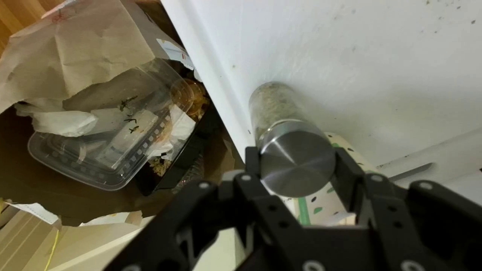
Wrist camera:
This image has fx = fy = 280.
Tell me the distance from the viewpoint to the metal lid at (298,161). 15.1 centimetres
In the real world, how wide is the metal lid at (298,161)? 4.1 centimetres
